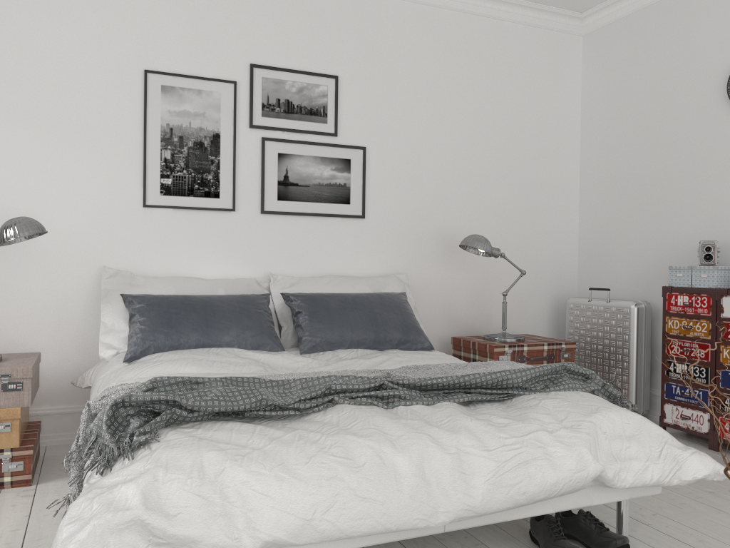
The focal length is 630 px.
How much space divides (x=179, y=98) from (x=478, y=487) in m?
2.94

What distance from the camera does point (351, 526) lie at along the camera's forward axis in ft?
5.73

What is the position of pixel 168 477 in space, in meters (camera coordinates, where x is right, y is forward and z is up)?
(-0.51, 1.65, -0.53)

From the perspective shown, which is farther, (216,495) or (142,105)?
(142,105)

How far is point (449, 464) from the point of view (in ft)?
6.34

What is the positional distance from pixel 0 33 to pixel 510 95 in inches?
133

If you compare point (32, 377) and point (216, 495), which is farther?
point (32, 377)

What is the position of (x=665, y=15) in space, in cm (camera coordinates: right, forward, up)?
(205, 432, 176)

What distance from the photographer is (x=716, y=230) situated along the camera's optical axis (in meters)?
3.95

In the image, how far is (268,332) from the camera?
11.1 ft

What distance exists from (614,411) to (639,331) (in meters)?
2.12

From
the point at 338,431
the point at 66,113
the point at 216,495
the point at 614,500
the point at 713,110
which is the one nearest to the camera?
the point at 216,495

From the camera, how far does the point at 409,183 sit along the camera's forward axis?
4456 millimetres

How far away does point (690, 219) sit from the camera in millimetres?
4124

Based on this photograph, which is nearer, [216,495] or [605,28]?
[216,495]

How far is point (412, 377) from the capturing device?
8.64 ft

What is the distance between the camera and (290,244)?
13.5ft

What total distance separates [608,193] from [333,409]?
3.40m

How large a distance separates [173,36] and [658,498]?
11.9 ft

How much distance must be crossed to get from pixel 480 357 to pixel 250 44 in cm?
246

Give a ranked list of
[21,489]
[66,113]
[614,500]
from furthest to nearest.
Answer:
[66,113]
[21,489]
[614,500]

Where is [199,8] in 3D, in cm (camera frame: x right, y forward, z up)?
(-101, 386, 162)

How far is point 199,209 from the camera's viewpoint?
387 centimetres
